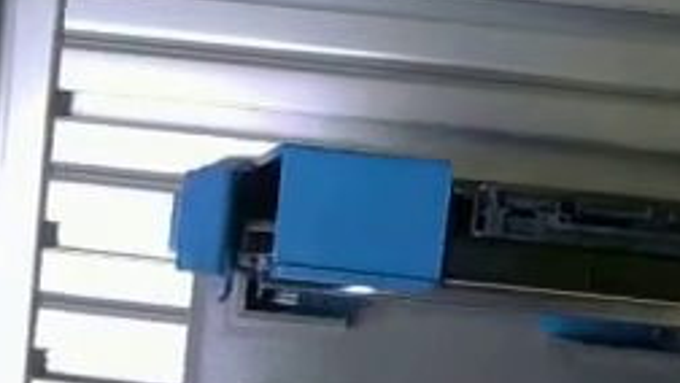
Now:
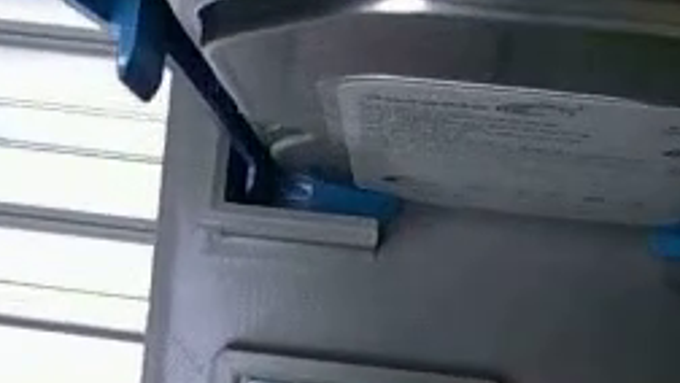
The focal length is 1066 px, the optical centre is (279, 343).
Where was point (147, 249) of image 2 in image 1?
[182, 328]
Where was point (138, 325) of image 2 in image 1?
[176, 381]
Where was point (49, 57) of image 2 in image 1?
[107, 190]
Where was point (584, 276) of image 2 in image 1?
[492, 345]
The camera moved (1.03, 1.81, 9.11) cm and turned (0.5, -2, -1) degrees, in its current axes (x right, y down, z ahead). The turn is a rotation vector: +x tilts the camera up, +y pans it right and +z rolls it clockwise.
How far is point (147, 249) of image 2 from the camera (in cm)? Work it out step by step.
Match in image 1: (182, 328)
Lens distortion: small
Without the rotation = (182, 328) rotated by (-0.5, 2, 1) degrees = (220, 336)
Shift in y = 336 - 249 = 87 px
Pixels from centre = 336 - 343 = -7 px
Depth = (focal length * move down - pixels from centre * move ahead) / shift = (1066 * 1.81 - (-7) * 9.11) / 87 = (1929.46 - (-63.77)) / 87 = 1993.23 / 87 = 22.9 cm
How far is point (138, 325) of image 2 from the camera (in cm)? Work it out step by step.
Match in image 1: (176, 381)
Lens distortion: small
Without the rotation = (176, 381) rotated by (-0.5, 2, 1) degrees = (213, 389)
Shift in x = 213 - 138 = 75 px
Pixels from centre = 213 - 279 = -66 px
Depth = (focal length * move right - pixels from centre * move ahead) / shift = (1066 * 1.03 - (-66) * 9.11) / 75 = (1097.98 - (-601.26)) / 75 = 1699.24 / 75 = 22.7 cm
